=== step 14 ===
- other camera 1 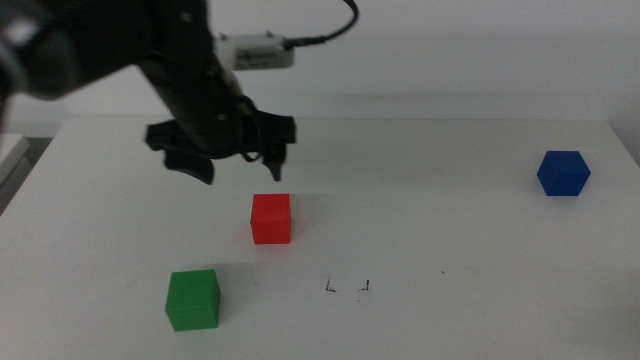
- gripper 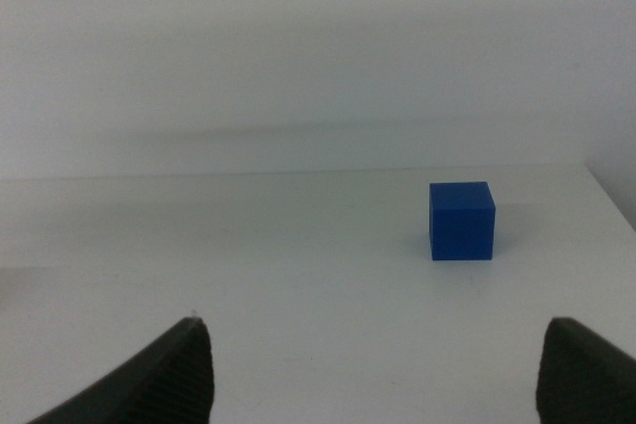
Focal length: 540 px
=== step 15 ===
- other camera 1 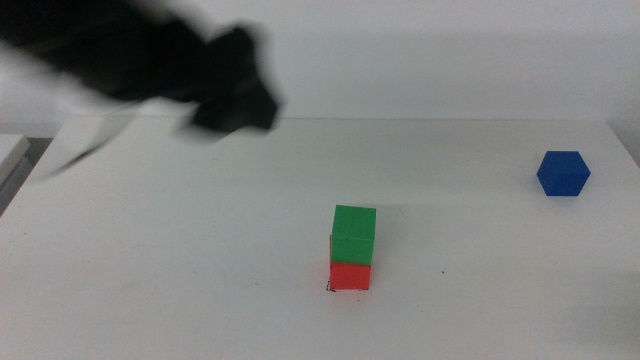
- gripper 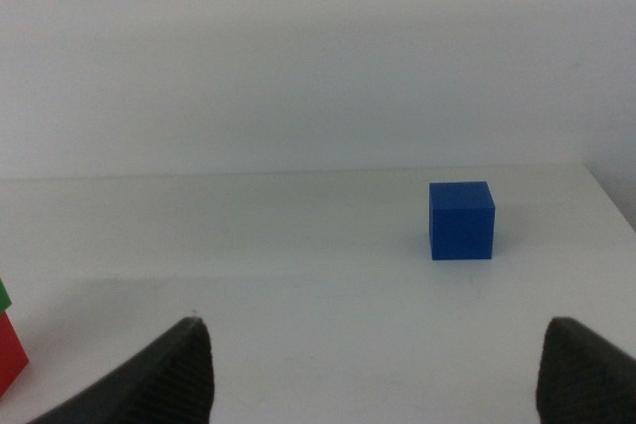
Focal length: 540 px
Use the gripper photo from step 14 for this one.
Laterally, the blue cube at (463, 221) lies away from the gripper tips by 8.8cm to the right.
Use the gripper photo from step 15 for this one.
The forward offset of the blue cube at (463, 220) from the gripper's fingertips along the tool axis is 30.8cm.
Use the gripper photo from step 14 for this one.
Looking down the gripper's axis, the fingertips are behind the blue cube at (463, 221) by 30.8cm.
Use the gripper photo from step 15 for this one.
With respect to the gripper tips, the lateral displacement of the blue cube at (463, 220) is 8.8cm to the right.
